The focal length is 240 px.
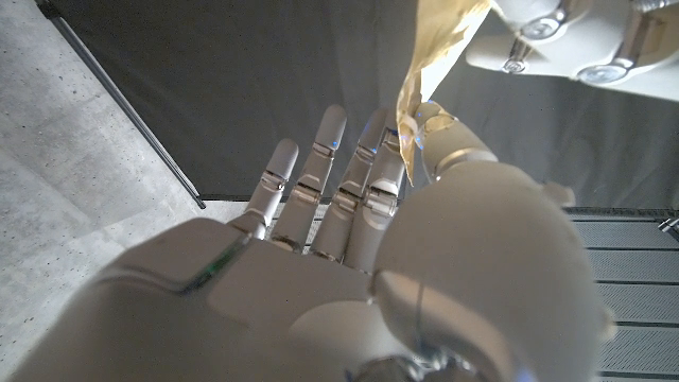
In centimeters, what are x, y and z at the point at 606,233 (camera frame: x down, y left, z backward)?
(18.3, -150.3, -134.9)

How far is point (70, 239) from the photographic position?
60.5 centimetres

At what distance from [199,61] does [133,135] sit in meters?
0.433

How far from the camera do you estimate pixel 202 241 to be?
67 millimetres

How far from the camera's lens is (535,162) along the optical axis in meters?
0.639

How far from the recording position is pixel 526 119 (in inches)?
22.17

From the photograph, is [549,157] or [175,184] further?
[175,184]

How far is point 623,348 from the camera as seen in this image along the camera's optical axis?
1.026 metres

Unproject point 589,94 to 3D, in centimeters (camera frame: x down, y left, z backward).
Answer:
(-21.1, -53.7, -51.5)

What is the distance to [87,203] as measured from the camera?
0.642m

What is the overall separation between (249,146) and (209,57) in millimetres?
229

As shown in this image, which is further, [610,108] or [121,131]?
[121,131]

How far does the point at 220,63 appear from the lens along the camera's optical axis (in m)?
0.544

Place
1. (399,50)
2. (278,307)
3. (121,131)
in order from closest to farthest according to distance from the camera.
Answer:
(278,307) → (399,50) → (121,131)

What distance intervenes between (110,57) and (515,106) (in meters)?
0.960

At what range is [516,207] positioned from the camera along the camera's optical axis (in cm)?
5.7

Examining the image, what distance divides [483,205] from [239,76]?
2.095 feet

